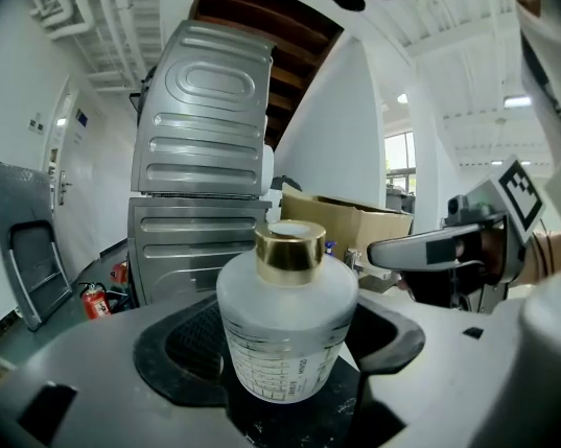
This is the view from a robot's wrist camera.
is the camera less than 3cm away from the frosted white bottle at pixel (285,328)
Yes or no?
no
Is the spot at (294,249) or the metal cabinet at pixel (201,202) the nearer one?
That's the spot at (294,249).
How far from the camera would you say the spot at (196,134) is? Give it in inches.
About 18.0in from the camera.
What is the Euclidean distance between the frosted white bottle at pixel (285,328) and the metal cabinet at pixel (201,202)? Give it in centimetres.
I'd say 53.6cm.
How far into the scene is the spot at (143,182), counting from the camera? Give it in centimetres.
Somewhere near 40.1cm.
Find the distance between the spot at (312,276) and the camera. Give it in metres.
0.070m from the camera.
